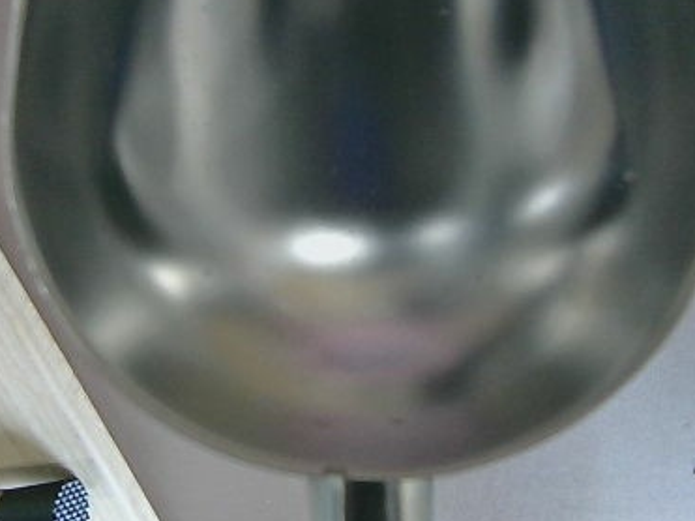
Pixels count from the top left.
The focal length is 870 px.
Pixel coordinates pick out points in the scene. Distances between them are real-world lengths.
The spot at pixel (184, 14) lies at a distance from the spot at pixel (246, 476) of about 365 mm.
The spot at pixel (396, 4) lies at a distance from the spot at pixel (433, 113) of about 14 mm.
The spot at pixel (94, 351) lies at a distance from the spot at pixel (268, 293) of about 26 mm.
